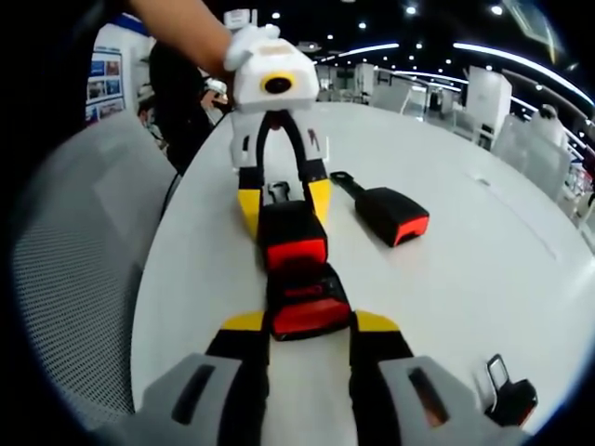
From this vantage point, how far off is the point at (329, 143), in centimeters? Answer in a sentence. From the viewpoint of this photo, the point at (329, 143) is 42.3 centimeters away.
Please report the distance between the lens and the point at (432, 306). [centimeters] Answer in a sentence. The depth of the point at (432, 306) is 12.4 centimeters.
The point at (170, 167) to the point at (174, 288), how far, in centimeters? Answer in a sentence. The distance from the point at (170, 167) to the point at (174, 288) is 28.1 centimeters.
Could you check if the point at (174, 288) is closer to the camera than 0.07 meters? nope
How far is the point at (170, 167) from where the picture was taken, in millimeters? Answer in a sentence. The distance from the camera to the point at (170, 167) is 309 millimeters.
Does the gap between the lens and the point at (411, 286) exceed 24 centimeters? nope
